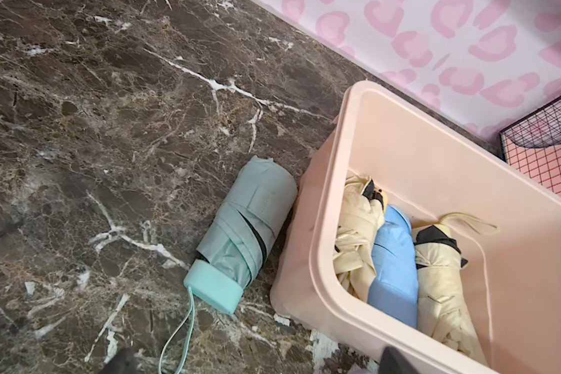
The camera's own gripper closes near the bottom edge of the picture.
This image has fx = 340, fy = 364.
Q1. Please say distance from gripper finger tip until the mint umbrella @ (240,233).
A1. 23.5 cm

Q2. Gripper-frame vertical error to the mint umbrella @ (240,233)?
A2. 11.0 cm down

